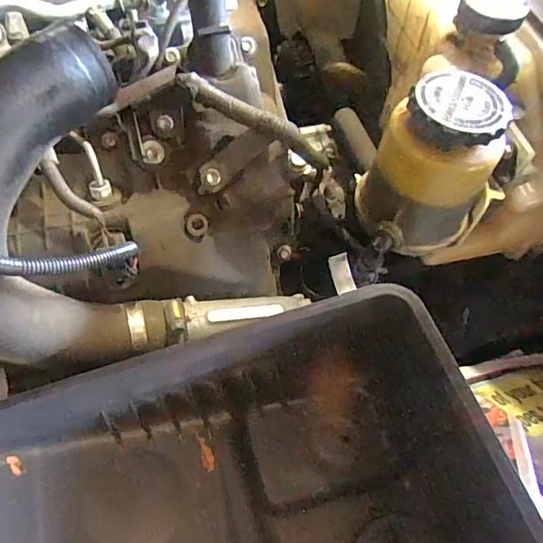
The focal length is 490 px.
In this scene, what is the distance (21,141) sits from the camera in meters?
0.266

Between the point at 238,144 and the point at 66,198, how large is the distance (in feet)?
0.469

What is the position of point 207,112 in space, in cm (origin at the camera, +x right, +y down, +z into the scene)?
(-5.3, -13.3, 40.9)

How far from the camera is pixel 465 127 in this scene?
0.311 m

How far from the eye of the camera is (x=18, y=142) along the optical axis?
26.5 cm

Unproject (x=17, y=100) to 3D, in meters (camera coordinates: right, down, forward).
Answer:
(-0.136, -0.091, 0.260)

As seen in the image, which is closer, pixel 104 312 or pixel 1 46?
pixel 104 312

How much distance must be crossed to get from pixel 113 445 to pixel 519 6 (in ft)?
1.436

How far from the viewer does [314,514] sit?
347 millimetres

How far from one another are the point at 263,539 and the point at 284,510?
0.023m

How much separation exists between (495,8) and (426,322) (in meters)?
0.257

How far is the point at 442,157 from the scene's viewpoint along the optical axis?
0.323m

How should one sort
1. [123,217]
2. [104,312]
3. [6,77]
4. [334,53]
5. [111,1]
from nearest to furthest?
[6,77] < [104,312] < [123,217] < [111,1] < [334,53]

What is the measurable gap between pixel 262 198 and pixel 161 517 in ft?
0.871

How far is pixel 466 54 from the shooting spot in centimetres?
38.8

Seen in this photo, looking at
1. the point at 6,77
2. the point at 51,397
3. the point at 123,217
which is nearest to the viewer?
the point at 6,77

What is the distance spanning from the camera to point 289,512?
34.8 centimetres

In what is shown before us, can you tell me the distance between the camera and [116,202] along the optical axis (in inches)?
16.50

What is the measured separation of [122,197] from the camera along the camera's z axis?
424 mm

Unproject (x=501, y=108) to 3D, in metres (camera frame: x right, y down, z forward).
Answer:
(0.150, -0.106, 0.324)

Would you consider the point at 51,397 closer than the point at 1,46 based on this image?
Yes

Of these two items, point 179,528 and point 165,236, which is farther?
point 165,236

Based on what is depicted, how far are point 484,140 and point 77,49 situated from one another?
0.252 meters
